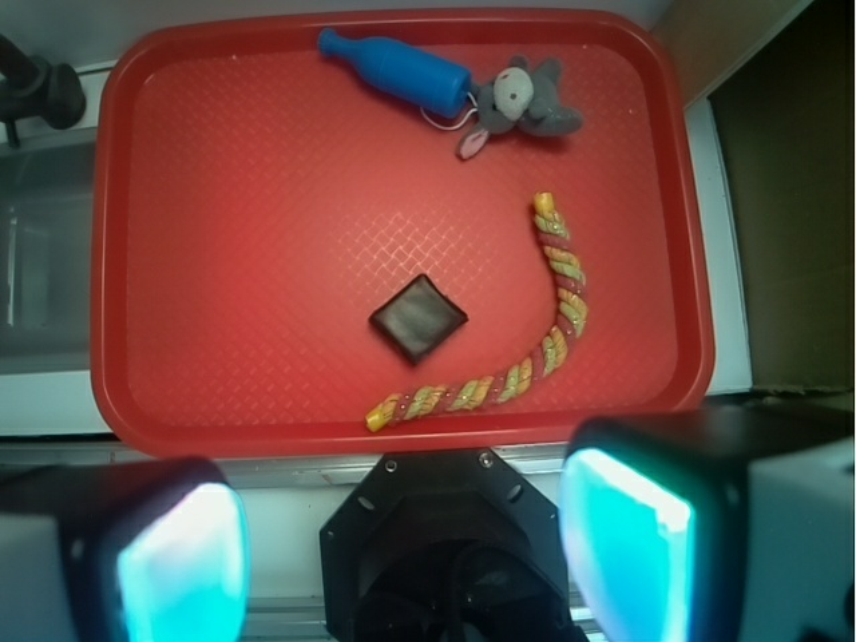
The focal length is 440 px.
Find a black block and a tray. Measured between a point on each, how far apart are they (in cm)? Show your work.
Black block: pixel (419, 318), depth ≈ 26.5 cm
Tray: pixel (268, 202), depth ≈ 28.9 cm
Offset across the image ≈ 12.6 cm
Depth offset = 28.9 - 26.5 = 2.4 cm
Distance = √(offset across the image² + depth offset²) = √(12.6² + 2.4²) = 12.8 cm
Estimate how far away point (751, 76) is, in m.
0.27
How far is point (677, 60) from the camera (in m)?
0.29
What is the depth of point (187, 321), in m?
0.28
